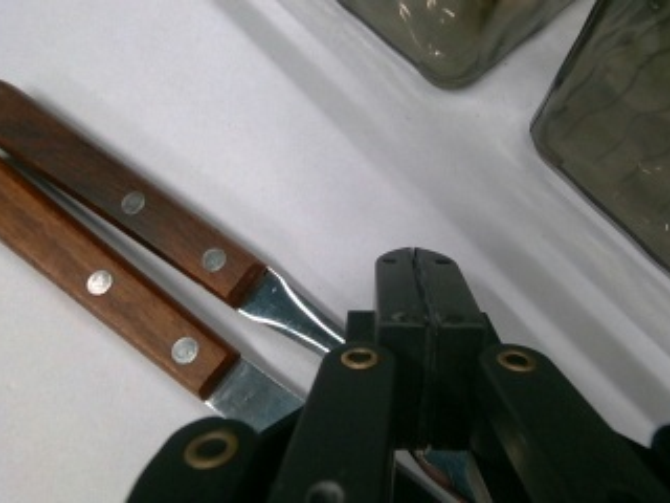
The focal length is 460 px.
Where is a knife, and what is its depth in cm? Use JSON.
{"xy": [1, 112], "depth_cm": 11.9}
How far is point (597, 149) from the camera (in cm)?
10.3
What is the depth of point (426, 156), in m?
0.12
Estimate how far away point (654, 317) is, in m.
0.11
